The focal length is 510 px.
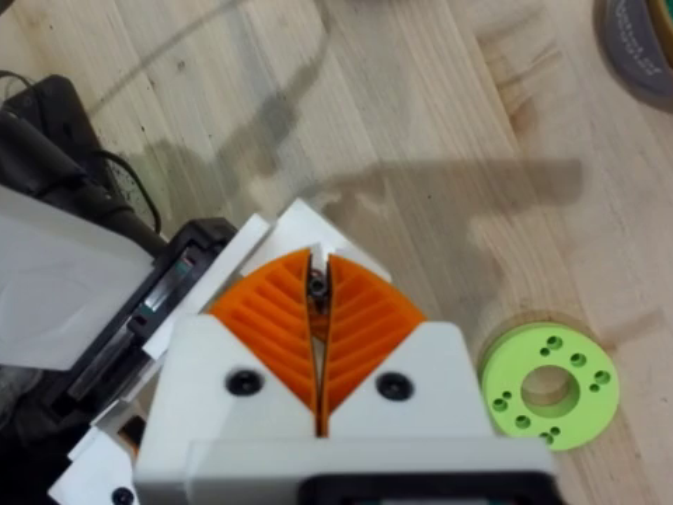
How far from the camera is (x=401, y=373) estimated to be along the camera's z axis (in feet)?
0.388

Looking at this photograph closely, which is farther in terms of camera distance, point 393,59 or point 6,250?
point 393,59

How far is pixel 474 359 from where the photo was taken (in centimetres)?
35.7

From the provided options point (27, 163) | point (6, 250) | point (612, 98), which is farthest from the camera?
point (612, 98)

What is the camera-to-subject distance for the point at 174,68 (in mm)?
345

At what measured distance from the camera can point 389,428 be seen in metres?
0.103

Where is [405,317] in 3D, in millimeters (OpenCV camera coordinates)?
(18, 17, 139)

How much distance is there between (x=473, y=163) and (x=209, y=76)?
0.186 metres

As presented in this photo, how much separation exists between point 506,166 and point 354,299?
0.224 meters

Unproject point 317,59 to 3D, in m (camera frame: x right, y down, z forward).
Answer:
(-0.013, -0.127, 0.335)

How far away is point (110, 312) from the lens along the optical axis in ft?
0.640

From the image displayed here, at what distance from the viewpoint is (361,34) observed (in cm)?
33.0

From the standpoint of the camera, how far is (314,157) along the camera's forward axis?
0.346 metres

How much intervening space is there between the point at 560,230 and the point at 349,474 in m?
0.288

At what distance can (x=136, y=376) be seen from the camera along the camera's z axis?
0.220 meters

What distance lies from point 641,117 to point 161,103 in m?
0.309

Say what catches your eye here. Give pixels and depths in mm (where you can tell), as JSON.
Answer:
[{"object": "bucket", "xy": [662, 56], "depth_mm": 256}, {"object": "lime-green ring", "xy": [547, 386]}]

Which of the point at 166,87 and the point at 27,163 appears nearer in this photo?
the point at 27,163
